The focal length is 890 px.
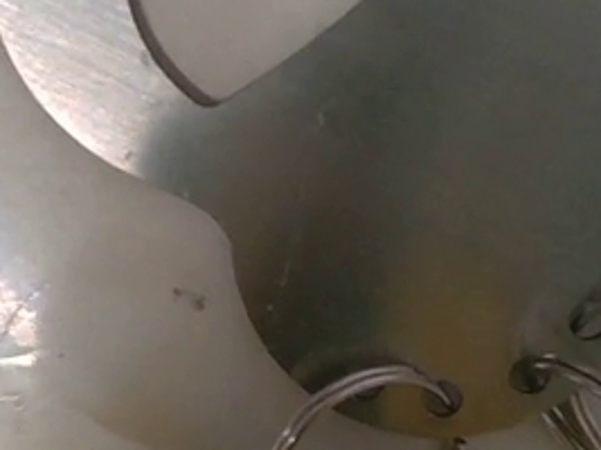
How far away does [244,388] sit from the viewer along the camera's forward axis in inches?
3.86

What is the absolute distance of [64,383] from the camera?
9.7 cm

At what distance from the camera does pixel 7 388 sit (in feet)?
0.318

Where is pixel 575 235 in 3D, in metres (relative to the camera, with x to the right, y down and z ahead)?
(0.029, 0.001, 0.095)

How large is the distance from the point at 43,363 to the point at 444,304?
0.145ft

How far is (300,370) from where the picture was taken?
0.097m

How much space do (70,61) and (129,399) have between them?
0.037 m

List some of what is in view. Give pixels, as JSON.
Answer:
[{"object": "keyring", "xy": [446, 394]}]

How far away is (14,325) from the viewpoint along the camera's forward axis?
95 mm

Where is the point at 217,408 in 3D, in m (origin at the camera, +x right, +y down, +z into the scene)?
(-0.009, 0.020, 0.098)

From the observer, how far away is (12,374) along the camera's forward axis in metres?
0.097

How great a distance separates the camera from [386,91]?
9.1cm

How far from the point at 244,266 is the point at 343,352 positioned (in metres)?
0.014

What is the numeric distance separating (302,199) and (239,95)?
0.013 metres

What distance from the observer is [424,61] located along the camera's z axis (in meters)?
0.090
